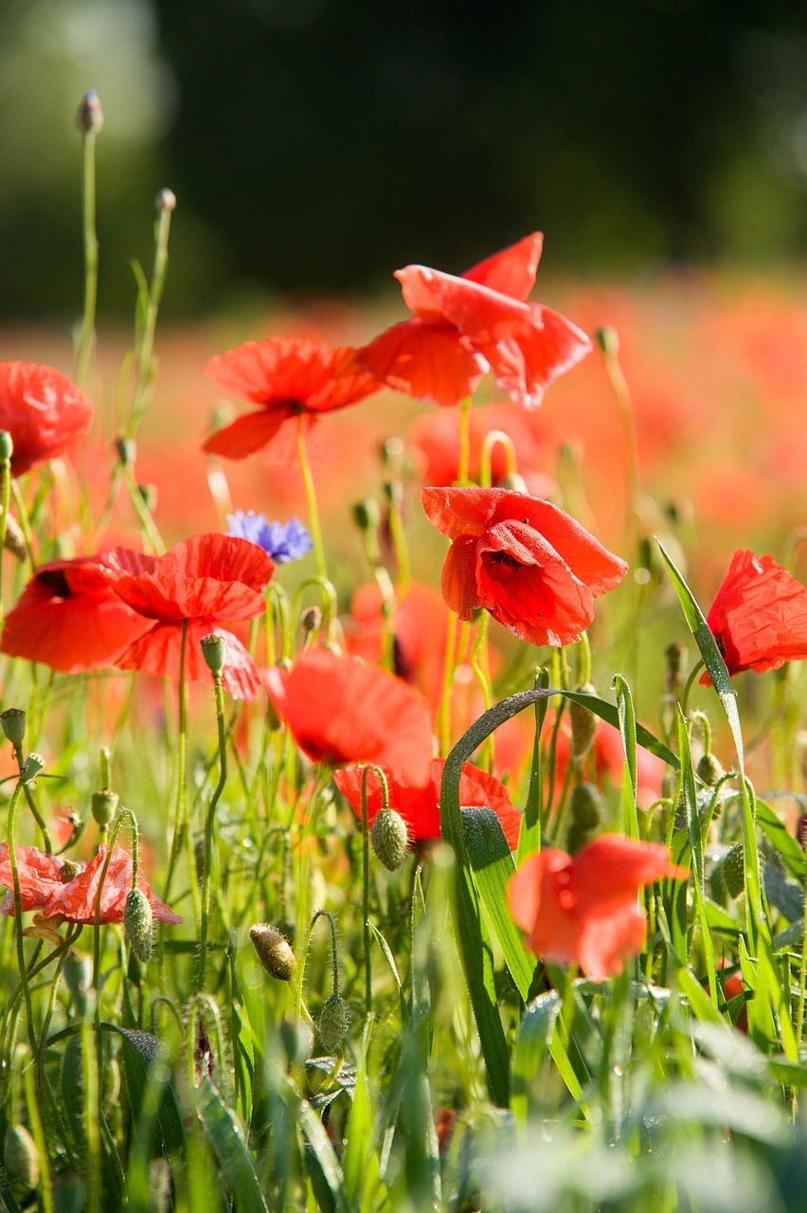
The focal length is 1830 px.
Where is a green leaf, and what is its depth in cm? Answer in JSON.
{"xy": [497, 889], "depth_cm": 51.0}
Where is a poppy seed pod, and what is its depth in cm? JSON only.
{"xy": [139, 925], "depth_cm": 48.0}
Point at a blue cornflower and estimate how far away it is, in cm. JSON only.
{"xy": [272, 535], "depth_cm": 64.2}
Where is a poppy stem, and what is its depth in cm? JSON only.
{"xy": [211, 828], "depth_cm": 51.5}
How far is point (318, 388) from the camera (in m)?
0.615
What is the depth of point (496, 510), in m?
0.517
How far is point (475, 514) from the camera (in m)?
0.513
